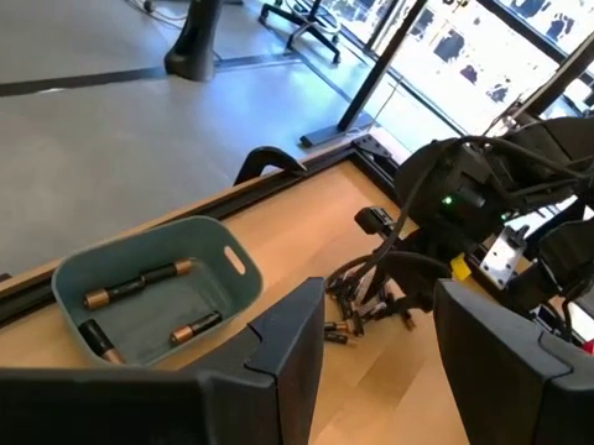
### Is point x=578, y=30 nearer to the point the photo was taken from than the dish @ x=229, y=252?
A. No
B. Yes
A

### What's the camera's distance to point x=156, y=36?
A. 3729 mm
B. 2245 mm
B

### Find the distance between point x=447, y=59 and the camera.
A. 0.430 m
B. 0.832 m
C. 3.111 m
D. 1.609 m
C

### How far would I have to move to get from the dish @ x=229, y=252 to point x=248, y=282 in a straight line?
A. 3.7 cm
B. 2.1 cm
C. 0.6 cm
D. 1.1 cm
A

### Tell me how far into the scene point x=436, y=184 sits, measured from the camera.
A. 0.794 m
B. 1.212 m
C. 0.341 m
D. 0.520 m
C

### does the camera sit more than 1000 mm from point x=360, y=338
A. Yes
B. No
B

